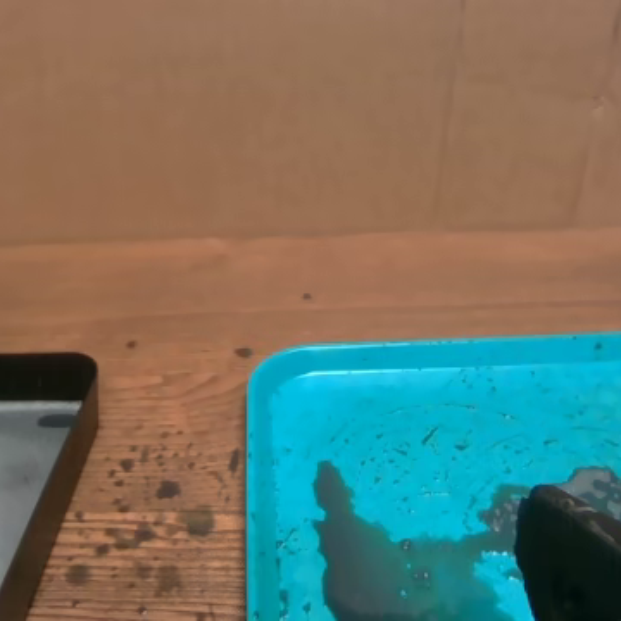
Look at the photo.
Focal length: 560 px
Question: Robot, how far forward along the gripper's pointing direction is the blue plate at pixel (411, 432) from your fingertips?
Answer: Around 198 millimetres forward.

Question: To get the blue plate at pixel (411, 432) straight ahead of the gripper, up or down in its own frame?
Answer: Go down.

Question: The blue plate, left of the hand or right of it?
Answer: I'm going with right.

